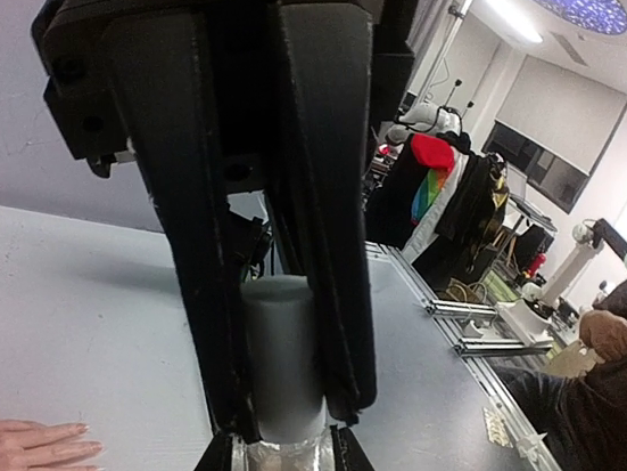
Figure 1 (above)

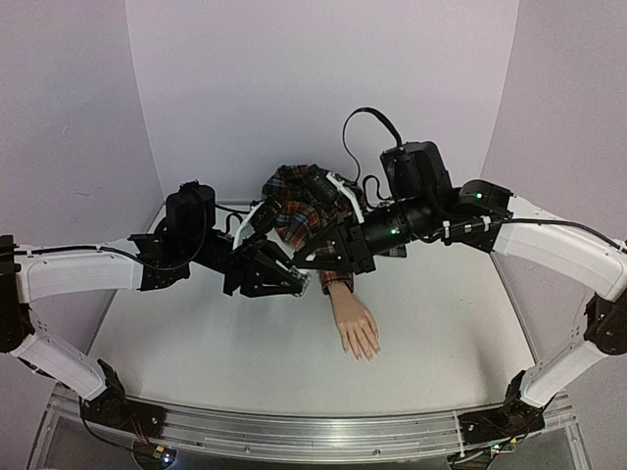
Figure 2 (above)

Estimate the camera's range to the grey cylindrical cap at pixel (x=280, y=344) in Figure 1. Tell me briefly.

Looks like 0.066 m.

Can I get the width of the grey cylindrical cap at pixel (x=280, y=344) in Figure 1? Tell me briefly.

About 0.012 m, judging by the image.

